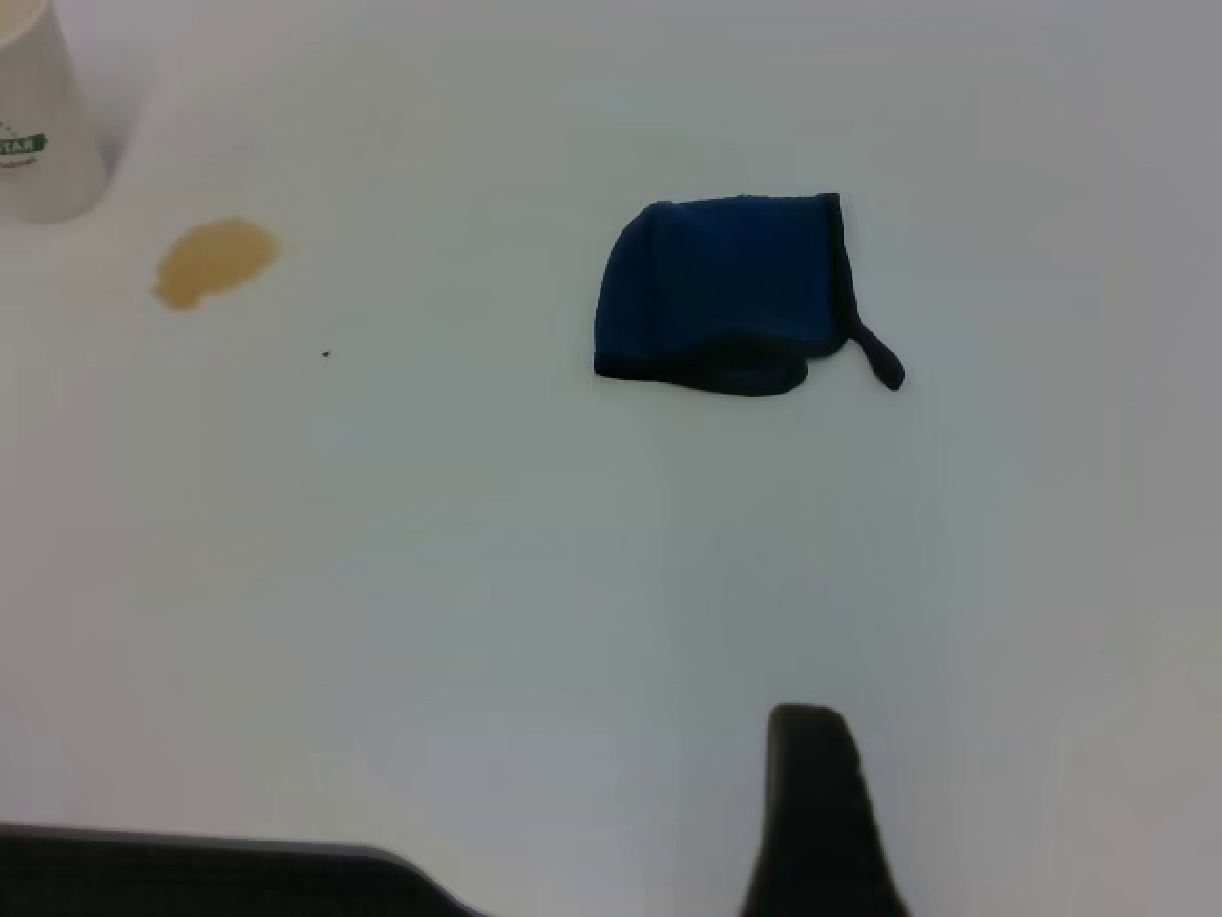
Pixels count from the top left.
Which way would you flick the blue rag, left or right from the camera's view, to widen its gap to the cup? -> Right.
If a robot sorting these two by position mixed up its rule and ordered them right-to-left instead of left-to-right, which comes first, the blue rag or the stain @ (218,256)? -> The blue rag.
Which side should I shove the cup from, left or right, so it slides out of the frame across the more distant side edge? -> Left.
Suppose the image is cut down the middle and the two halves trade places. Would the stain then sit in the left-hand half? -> No.
